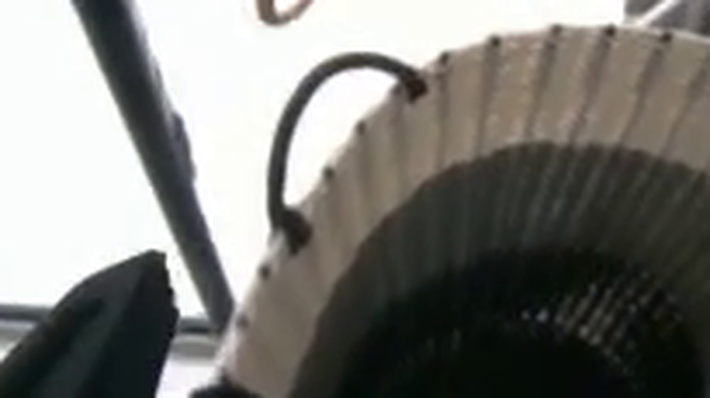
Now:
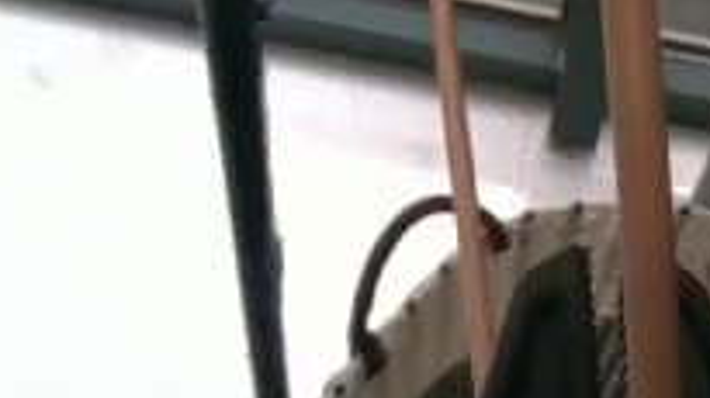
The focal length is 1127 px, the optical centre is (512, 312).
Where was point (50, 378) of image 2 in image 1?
out of view
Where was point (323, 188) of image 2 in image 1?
[241, 12]
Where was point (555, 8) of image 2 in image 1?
out of view
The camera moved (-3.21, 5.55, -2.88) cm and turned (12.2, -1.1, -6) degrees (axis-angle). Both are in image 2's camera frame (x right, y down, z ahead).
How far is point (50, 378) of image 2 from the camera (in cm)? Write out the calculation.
Same point in image 1: out of view, so can't triangulate
Estimated depth ≈ 118.7 cm
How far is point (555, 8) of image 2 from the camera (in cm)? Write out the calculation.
Same point in image 1: out of view, so can't triangulate
Estimated depth ≈ 147.4 cm
